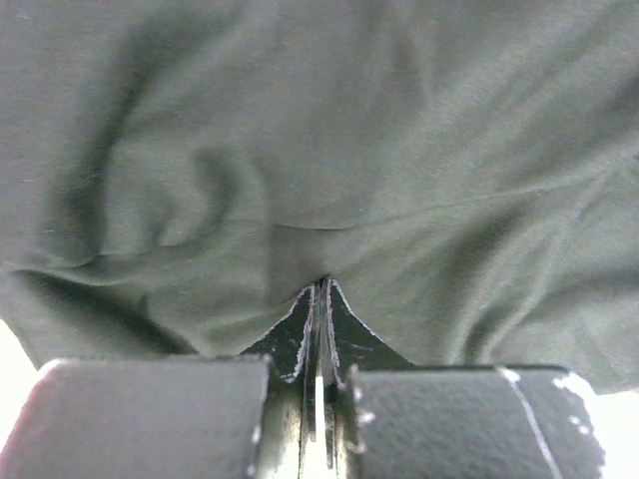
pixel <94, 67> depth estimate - 10.8cm
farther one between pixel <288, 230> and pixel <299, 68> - pixel <288, 230>
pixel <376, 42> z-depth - 11.2cm
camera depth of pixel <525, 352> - 16.3cm
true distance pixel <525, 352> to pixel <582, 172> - 7.7cm
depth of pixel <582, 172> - 13.2cm
